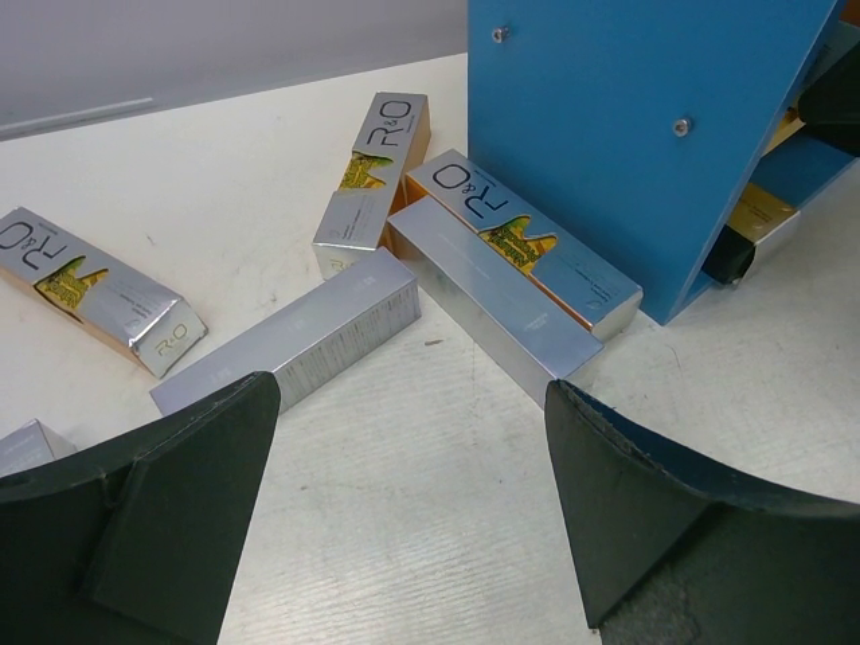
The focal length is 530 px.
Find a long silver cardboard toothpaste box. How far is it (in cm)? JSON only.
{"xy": [309, 341], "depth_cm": 31.1}
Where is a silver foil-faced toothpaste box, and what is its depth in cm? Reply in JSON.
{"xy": [508, 316], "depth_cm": 31.3}
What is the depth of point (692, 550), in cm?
6.8
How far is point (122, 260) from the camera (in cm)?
42.0
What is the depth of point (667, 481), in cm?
7.8
